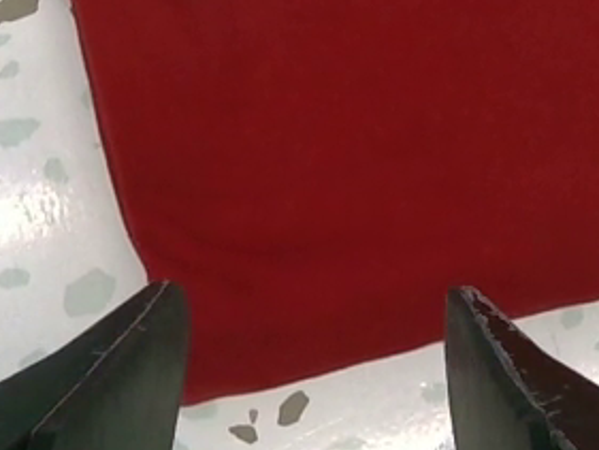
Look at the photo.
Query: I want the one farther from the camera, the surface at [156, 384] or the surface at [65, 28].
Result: the surface at [65, 28]
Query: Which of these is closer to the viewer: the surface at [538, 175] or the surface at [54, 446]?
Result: the surface at [54, 446]
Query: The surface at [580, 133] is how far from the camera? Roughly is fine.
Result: 0.29 metres
